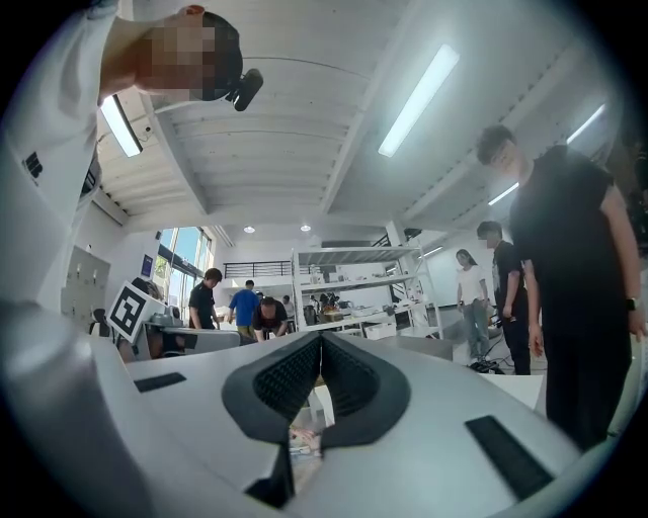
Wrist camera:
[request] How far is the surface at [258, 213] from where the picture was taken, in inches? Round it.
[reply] 99 inches
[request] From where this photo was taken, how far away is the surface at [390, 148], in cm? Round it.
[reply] 136 centimeters
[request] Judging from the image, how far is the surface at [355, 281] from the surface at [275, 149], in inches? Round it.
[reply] 77 inches
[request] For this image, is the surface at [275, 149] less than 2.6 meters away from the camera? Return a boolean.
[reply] true
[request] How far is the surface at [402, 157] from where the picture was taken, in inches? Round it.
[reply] 74 inches
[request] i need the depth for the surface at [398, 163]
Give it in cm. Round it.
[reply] 199 centimeters
